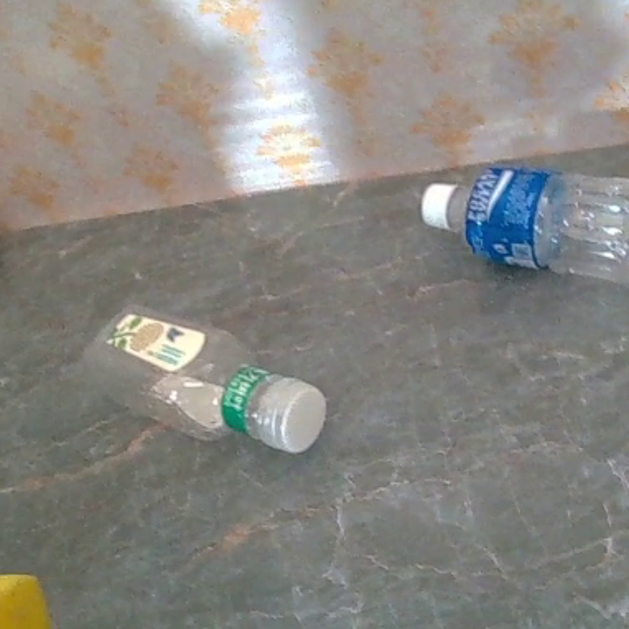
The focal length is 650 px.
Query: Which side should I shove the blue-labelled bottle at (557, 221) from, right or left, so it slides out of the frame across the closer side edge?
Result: left
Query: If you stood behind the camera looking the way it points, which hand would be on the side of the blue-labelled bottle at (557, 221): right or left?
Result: right
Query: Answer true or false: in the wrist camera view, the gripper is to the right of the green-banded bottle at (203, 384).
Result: true
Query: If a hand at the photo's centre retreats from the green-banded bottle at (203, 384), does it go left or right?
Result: right
